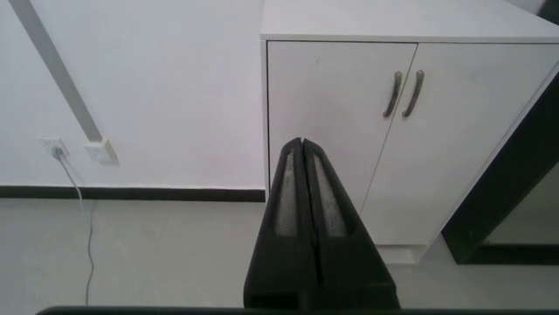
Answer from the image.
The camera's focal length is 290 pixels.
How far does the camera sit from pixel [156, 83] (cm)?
~79.1 centimetres
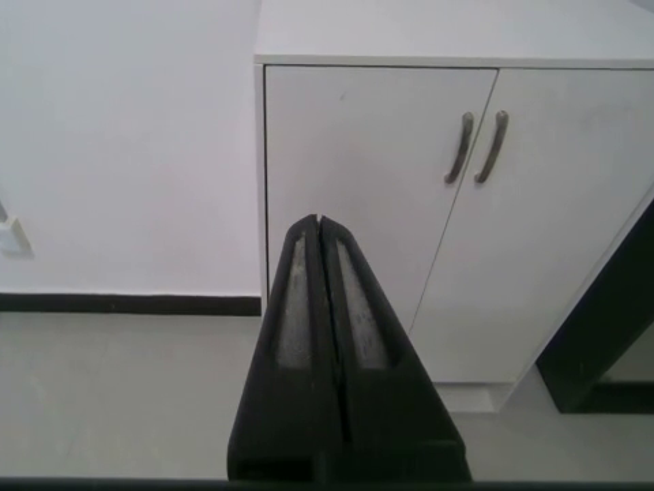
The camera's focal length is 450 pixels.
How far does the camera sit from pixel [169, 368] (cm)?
~99.9 centimetres
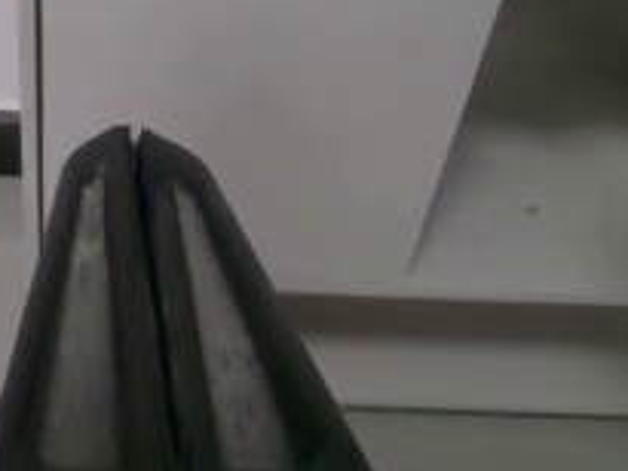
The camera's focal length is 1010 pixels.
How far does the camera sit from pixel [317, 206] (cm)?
~64.1 centimetres
